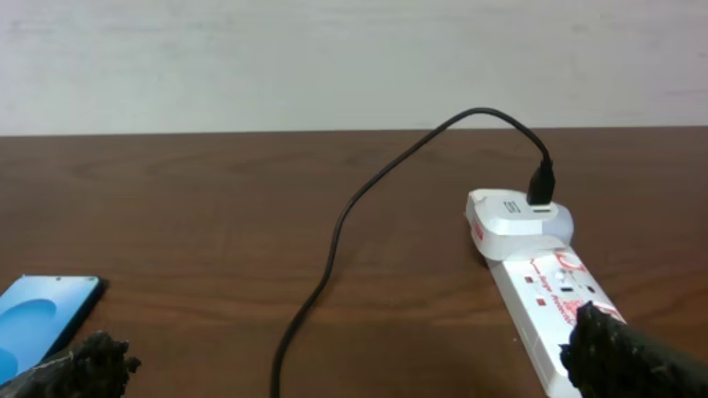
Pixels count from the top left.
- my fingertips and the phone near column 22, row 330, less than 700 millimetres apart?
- yes
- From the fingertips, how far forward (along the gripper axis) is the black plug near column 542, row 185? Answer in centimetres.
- 23.4 centimetres
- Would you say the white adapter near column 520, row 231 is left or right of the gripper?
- right
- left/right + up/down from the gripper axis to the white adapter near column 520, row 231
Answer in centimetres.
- right: 13.5 centimetres, down: 8.3 centimetres
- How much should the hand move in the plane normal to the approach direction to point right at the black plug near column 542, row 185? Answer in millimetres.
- right: 155 millimetres, down: 56 millimetres
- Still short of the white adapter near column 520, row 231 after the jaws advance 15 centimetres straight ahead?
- yes
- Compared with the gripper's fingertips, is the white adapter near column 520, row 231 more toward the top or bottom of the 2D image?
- top
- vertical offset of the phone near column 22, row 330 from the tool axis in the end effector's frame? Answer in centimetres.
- down: 13.9 centimetres
